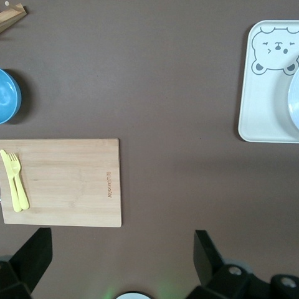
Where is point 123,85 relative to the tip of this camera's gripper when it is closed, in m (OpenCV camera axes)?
(-0.044, -0.217, 0.411)

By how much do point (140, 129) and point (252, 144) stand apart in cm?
27.2

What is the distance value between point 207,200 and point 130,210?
202 mm

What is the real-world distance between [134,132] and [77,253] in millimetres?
385

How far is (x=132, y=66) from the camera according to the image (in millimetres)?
565

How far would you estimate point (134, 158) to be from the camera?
2.004 ft

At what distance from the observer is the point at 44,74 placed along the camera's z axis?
22.56 inches

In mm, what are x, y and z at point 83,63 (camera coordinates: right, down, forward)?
(-156, -203, 566)

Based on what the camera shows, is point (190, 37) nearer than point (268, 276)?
Yes

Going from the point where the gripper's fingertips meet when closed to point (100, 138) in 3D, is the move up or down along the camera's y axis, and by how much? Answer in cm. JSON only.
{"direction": "up", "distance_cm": 9.1}

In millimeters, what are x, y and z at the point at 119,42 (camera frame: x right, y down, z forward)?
(-70, -246, 554)

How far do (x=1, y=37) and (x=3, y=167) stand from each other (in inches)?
12.62

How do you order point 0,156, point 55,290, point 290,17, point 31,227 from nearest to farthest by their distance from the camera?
point 290,17
point 0,156
point 31,227
point 55,290

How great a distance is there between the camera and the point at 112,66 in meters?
0.566

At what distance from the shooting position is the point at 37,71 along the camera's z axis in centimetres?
57.2

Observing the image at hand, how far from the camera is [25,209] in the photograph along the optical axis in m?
0.629

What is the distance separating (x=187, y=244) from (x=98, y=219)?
252mm

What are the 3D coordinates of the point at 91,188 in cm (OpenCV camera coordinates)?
(-15.1, 10.2, 61.7)

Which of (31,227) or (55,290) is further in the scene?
(55,290)

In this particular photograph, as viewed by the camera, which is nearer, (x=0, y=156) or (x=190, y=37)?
(x=190, y=37)

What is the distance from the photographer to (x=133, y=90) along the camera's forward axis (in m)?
0.577

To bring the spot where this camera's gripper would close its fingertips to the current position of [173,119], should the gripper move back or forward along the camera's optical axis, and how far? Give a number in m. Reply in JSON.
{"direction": "forward", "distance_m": 0.426}

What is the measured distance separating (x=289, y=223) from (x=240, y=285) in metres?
0.643

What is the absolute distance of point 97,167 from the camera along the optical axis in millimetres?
605

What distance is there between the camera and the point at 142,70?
566 mm

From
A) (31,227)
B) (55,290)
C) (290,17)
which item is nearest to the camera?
(290,17)

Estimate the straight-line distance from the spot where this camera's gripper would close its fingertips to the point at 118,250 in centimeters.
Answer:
55.5
